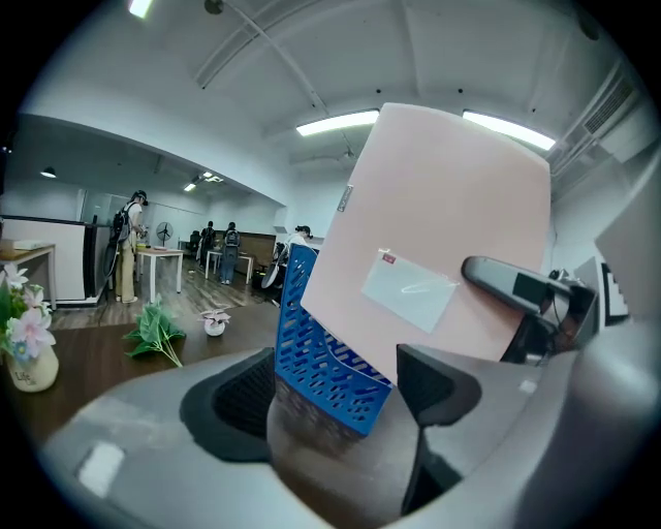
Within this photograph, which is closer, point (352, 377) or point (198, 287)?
point (352, 377)

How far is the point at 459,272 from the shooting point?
0.422 ft

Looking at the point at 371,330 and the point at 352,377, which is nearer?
the point at 371,330

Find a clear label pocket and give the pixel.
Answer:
(410, 289)

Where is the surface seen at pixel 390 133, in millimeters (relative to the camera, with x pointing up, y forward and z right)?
(199, 179, 80)

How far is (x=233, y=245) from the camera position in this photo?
10.327ft

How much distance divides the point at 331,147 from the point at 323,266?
3.379 meters

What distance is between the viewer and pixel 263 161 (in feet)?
8.359

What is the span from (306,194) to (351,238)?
3.603 metres

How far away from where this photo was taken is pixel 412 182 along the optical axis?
16.2cm

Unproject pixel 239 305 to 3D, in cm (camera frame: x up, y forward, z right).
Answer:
(-59.5, 231.1, -160.3)

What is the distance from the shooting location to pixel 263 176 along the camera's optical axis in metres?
2.653

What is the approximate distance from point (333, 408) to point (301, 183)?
13.132 ft

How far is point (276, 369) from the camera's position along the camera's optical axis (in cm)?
31.9

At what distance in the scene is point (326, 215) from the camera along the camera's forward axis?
10.170ft

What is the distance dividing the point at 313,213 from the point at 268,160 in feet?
4.772

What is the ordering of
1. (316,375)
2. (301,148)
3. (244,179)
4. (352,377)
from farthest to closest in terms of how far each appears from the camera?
1. (301,148)
2. (244,179)
3. (316,375)
4. (352,377)

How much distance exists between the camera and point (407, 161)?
0.165 m
